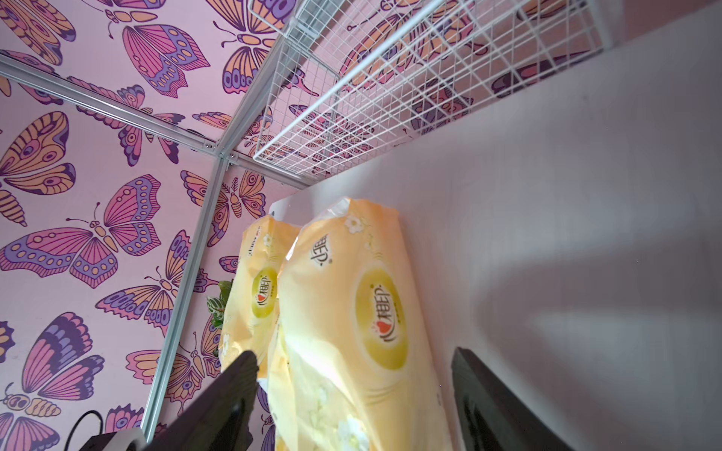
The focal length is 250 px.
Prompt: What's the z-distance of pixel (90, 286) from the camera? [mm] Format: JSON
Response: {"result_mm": 573}

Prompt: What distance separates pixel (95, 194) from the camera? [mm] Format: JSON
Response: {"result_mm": 586}

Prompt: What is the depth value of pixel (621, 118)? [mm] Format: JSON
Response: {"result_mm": 88}

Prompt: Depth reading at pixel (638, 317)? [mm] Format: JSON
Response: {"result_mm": 76}

